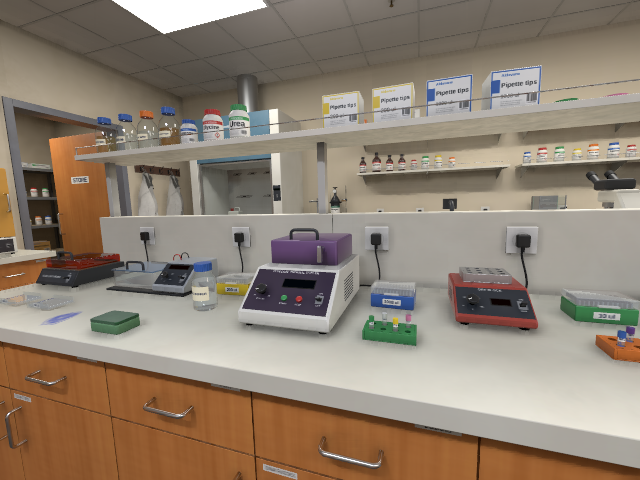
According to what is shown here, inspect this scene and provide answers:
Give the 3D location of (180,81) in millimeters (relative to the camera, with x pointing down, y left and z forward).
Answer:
(-1965, 1729, 3692)

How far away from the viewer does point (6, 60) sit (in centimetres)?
244.1

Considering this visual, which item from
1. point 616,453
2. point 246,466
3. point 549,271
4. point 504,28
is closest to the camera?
point 616,453

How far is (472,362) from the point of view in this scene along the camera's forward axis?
555mm

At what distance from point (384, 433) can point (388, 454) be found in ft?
0.127

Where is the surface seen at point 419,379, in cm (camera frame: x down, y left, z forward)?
(23.7, -16.9, 50.7)

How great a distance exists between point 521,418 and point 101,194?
424.5 cm

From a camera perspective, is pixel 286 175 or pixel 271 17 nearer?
pixel 271 17

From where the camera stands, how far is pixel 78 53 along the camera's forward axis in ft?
9.685

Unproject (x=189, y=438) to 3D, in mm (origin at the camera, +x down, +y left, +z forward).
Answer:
(440, 289, 660)

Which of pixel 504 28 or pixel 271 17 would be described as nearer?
pixel 271 17

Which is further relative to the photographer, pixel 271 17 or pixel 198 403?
pixel 271 17

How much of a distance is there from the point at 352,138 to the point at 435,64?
2823 millimetres

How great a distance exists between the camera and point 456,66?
10.255 ft

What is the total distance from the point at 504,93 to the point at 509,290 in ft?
1.892

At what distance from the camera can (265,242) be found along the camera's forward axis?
121.6 centimetres

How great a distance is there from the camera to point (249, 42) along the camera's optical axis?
2847 millimetres

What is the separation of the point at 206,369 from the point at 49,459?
2.328ft

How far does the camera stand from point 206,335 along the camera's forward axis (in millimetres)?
702

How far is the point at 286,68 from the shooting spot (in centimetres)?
341.7

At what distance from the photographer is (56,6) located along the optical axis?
2269 millimetres

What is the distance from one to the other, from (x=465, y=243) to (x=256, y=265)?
795 mm

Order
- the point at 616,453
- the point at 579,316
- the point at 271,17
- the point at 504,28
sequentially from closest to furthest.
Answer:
the point at 616,453
the point at 579,316
the point at 271,17
the point at 504,28
